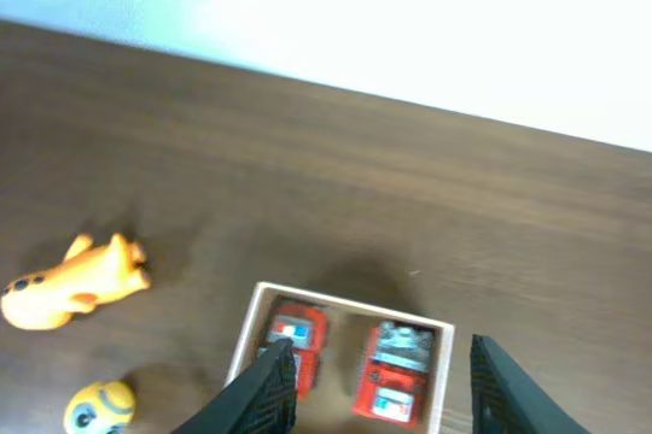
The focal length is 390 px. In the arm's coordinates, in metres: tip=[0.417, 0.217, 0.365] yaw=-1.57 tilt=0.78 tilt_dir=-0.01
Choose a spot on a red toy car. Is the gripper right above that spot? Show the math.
Red toy car: pixel (395, 373)
Going straight down, the gripper lands at: (367, 359)
Offset right in the picture ≈ 0.028 m
Offset up in the picture ≈ -0.012 m
Picture right, in the arm's axes = (cos(yaw), sin(yaw)) = (cos(-1.57), sin(-1.57)) = (0.001, -1.000)
Picture up, in the arm's axes = (-sin(yaw), cos(yaw)) = (1.000, 0.001)
Move = offset right * picture right + offset up * picture up = 0.028 * (0.001, -1.000) + (-0.012) * (1.000, 0.001) = (-0.012, -0.028) m
Goal = tip + move = (0.417, 0.217) + (-0.012, -0.028) = (0.405, 0.189) m
Length of the move = sqrt((-0.012)^2 + (-0.028)^2) = 0.030 m
Lined up (within 0.02 m)? 0.030 >= 0.02, so no
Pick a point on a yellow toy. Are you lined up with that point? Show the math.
Yellow toy: pixel (100, 409)
Going straight down, the gripper lands at: (367, 359)
Offset right in the picture ≈ -0.262 m
Offset up in the picture ≈ -0.051 m
Picture right, in the arm's axes = (cos(yaw), sin(yaw)) = (cos(-1.57), sin(-1.57)) = (0.001, -1.000)
Picture up, in the arm's axes = (-sin(yaw), cos(yaw)) = (1.000, 0.001)
Move = offset right * picture right + offset up * picture up = -0.262 * (0.001, -1.000) + (-0.051) * (1.000, 0.001) = (-0.051, 0.262) m
Goal = tip + move = (0.417, 0.217) + (-0.051, 0.262) = (0.366, 0.479) m
Length of the move = sqrt((-0.051)^2 + 0.262^2) = 0.267 m
Lined up (within 0.02 m)? 0.267 >= 0.02, so no
